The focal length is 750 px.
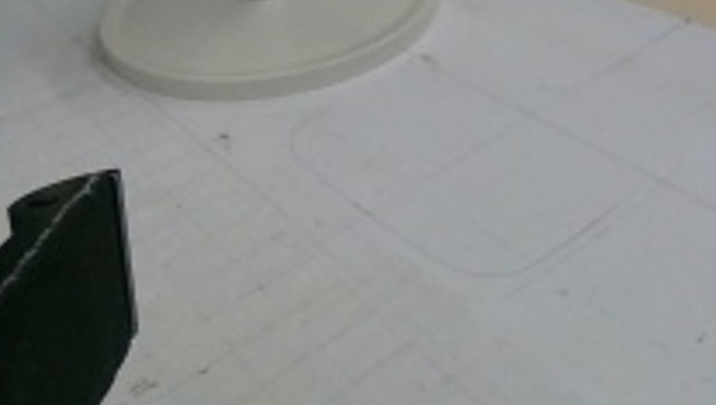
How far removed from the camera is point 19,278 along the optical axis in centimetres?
7.4

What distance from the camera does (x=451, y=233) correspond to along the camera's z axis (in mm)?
297

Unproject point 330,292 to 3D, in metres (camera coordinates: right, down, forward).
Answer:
(-0.010, 0.033, 0.279)

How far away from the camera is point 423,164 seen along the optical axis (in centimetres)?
33.3

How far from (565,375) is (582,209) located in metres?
0.083

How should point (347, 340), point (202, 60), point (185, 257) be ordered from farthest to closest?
point (202, 60), point (185, 257), point (347, 340)

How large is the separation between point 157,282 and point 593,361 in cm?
16.3

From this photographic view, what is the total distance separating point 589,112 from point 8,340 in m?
0.319

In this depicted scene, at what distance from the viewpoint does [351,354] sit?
0.255 m

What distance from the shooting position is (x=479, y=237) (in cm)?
29.4

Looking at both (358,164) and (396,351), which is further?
(358,164)

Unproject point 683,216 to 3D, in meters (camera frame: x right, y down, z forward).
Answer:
(0.126, 0.005, 0.290)

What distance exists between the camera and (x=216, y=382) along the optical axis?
252 mm

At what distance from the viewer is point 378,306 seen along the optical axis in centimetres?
27.2

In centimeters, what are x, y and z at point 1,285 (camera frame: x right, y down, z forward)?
(-3.4, 0.8, 7.2)

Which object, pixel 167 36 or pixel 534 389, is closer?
pixel 534 389

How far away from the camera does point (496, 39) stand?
0.413 metres

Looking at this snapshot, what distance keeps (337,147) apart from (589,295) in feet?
0.454

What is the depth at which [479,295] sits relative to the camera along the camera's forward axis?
27.0 cm

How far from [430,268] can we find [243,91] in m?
0.159

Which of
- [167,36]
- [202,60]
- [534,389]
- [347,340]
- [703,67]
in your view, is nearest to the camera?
[534,389]

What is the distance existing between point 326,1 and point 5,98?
0.629 ft

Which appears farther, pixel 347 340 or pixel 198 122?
pixel 198 122
